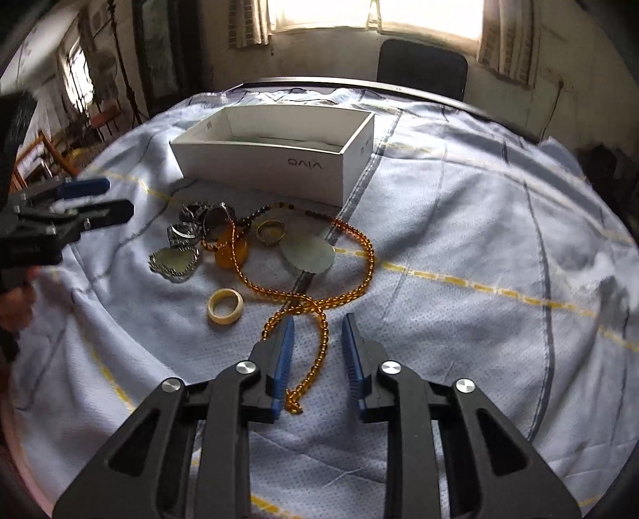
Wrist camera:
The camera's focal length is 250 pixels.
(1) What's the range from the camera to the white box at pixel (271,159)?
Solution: roughly 16.9 cm
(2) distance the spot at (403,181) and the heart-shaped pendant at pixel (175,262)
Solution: roughly 19.4 cm
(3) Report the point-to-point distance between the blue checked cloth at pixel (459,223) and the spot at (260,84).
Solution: roughly 61.6 cm
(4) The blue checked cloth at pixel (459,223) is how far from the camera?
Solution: roughly 16.3 cm
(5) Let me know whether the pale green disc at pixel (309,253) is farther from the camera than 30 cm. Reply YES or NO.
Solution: NO
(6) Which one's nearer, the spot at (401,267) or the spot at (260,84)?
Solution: the spot at (401,267)
